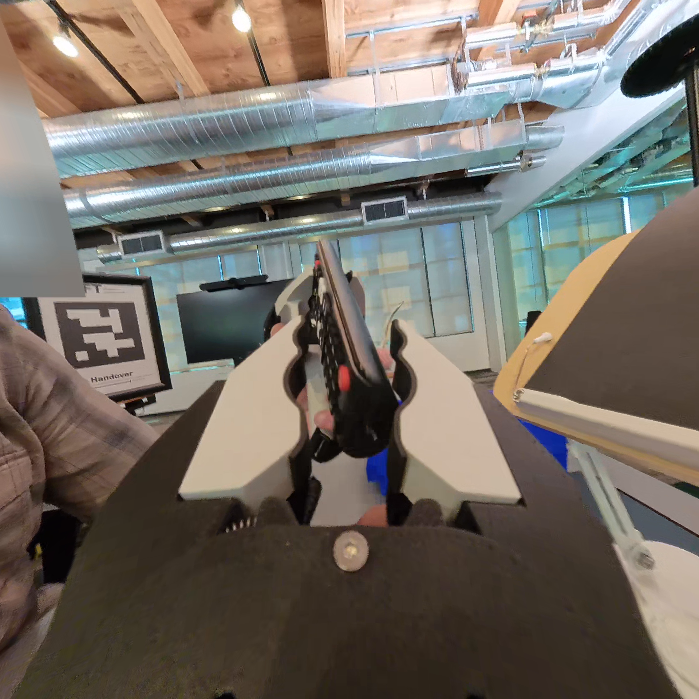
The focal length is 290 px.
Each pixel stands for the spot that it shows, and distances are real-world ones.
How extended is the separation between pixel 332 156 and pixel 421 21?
121.8 cm

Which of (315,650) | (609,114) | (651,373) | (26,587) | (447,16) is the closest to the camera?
(315,650)

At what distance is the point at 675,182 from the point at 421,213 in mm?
3758

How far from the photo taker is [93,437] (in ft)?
1.145

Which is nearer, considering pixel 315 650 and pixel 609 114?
pixel 315 650

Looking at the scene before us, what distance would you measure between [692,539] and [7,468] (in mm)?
680

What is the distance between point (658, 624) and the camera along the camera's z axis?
0.706ft

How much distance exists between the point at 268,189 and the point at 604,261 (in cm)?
360.3

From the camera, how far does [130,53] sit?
2351mm

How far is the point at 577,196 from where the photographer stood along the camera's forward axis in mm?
4563

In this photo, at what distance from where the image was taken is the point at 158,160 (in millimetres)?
2693

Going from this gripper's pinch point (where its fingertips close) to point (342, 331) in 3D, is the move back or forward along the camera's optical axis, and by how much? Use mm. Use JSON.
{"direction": "back", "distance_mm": 24}

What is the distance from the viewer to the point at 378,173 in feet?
10.682

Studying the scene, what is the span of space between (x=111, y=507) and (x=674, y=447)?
0.770 feet

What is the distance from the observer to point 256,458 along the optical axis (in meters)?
0.069

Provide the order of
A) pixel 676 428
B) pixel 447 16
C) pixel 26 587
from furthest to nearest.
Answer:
pixel 447 16 > pixel 26 587 > pixel 676 428

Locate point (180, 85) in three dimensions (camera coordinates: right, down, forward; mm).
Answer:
(-1363, -2124, 2358)

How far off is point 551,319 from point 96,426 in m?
0.547

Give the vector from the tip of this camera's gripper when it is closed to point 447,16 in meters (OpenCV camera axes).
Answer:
(0.782, -2.648, 2.195)

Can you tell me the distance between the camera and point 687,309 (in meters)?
0.208

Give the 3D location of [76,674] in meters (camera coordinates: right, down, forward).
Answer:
(-0.035, 0.042, 0.038)

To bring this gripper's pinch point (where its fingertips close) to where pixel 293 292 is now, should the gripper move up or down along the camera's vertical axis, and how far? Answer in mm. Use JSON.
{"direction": "up", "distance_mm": 26}

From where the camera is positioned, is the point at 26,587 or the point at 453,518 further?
the point at 26,587

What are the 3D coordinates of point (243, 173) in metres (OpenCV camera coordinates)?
(-1.127, -1.871, 3.124)

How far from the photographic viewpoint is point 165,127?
2406mm

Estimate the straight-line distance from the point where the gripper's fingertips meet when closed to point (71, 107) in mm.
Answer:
4214
